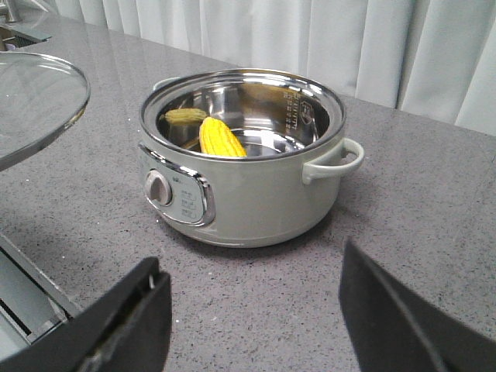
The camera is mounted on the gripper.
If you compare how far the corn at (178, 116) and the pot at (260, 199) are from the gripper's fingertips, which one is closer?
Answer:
the pot
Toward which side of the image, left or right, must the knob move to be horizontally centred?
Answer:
right
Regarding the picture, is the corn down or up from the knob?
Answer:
up
